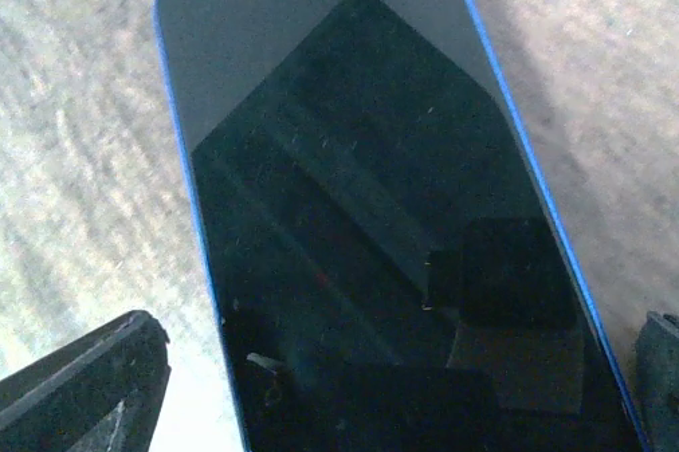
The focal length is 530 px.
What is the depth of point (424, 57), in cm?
11.1
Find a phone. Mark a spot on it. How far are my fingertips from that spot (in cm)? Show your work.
Where the fingertips would meet: at (400, 344), depth: about 9.5 cm
Phone: at (411, 329), depth: about 9.7 cm
Forward = object depth - fingertip depth = 9.7 - 9.5 = 0.2 cm
Right of the fingertips: about 0.2 cm
Down from the fingertips: about -0.2 cm
Distance = sqrt(forward^2 + right^2 + down^2) = sqrt(0.2^2 + 0.2^2 + (-0.2)^2) = 0.3 cm
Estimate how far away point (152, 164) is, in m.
0.13
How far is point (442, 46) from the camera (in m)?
0.11
